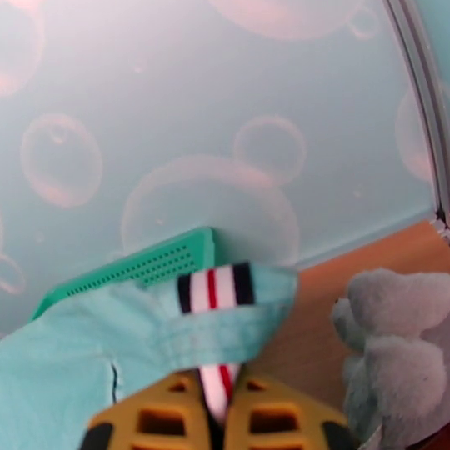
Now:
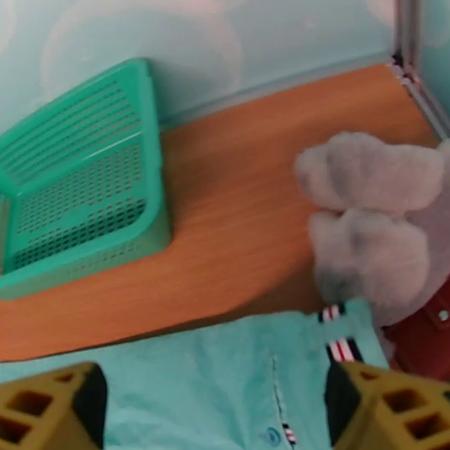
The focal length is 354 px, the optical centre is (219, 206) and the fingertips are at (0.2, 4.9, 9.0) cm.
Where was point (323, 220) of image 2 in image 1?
[354, 358]
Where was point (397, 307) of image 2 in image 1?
[414, 421]
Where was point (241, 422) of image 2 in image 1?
out of view
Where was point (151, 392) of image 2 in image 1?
out of view
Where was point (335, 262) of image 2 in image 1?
[357, 389]
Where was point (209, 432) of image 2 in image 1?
out of view
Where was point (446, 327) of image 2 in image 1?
out of view
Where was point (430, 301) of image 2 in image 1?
out of view
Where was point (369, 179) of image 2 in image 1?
[381, 304]
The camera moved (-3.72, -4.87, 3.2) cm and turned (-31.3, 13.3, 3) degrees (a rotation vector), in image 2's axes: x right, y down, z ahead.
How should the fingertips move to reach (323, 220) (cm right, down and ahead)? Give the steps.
Same point in image 1: (354, 358)
Lens distortion: too large to triangulate
Depth by eye ≈ 30.1 cm
Right of the camera ≈ 9.2 cm
Down from the camera ≈ 1.2 cm
From the fingertips = (right, down, depth) − fingertips = (9.2, 1.2, 30.1) − (0.2, 4.9, 9.0) = (9.0, -3.7, 21.1) cm
Would closing now pinch that exact spot? no
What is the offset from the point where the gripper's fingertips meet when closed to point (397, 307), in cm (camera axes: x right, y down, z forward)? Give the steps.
Same point in image 1: (414, 421)
Lens distortion: too large to triangulate
Depth by eye ≈ 21.8 cm
Right of the camera ≈ 12.7 cm
Down from the camera ≈ 7.2 cm
From the fingertips = (right, down, depth) − fingertips = (12.7, 7.2, 21.8) − (0.2, 4.9, 9.0) = (12.5, 2.3, 12.8) cm
Would closing now pinch that exact spot? no
